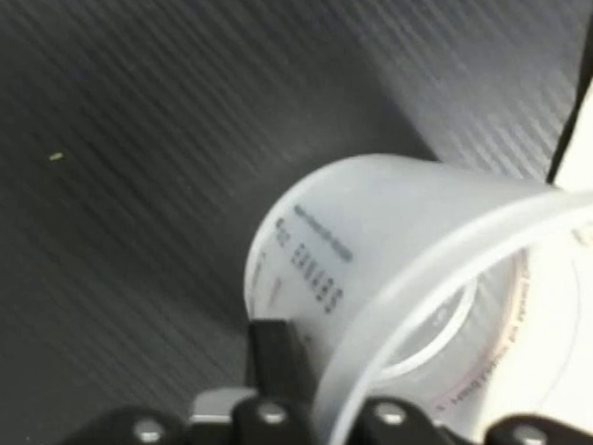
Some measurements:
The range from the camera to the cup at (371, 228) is sixteen centimetres.
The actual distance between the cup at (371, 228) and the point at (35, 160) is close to eleven centimetres.
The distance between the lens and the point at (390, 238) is fifteen centimetres.
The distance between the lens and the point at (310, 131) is twenty-three centimetres.
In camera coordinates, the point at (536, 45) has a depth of twenty-four centimetres.
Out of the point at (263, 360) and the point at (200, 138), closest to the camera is the point at (263, 360).
